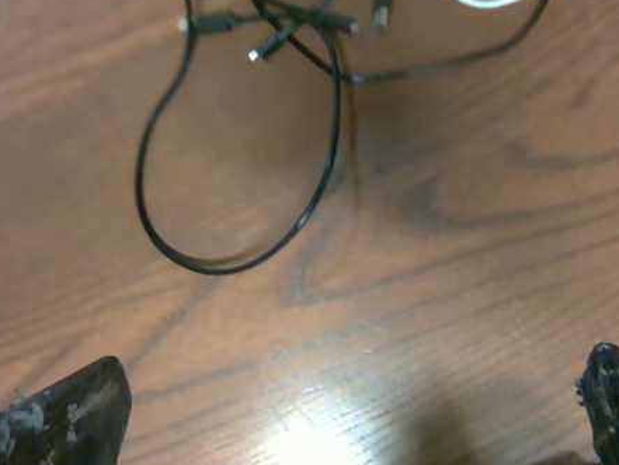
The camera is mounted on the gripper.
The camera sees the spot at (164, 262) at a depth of 32.3 cm.
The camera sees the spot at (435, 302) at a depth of 28.4 cm.
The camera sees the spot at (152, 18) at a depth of 35.4 cm.
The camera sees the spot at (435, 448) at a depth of 27.2 cm.
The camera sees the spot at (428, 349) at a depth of 28.1 cm.
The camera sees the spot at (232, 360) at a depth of 30.4 cm.
